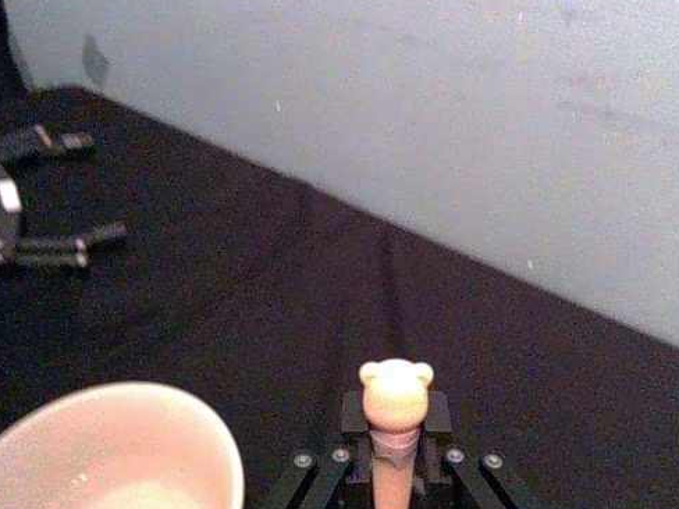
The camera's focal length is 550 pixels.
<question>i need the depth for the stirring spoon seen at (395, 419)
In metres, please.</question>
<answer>0.140</answer>
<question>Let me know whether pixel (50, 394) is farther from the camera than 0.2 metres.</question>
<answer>yes</answer>
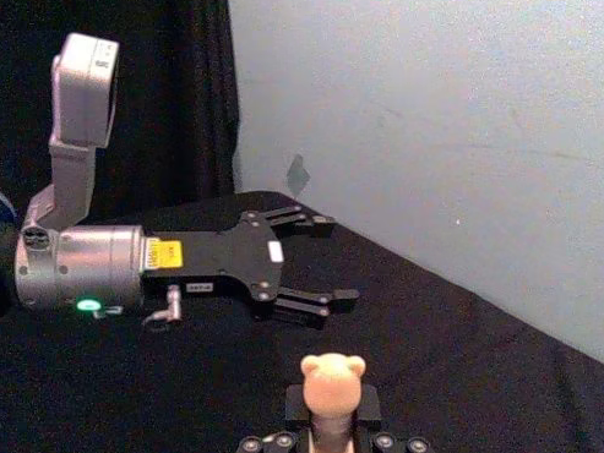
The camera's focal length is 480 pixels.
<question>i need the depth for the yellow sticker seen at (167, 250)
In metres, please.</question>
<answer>0.337</answer>
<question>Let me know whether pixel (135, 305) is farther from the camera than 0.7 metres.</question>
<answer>no</answer>
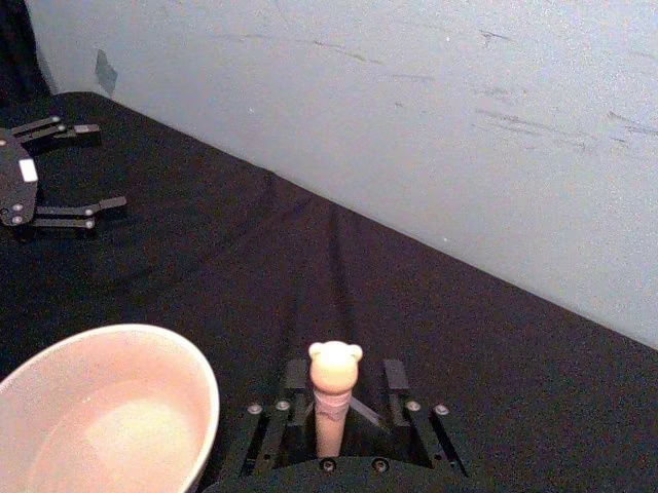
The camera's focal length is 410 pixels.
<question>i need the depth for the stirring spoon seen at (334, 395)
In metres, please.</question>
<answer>0.142</answer>
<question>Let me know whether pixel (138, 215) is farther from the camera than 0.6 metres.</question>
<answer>no</answer>
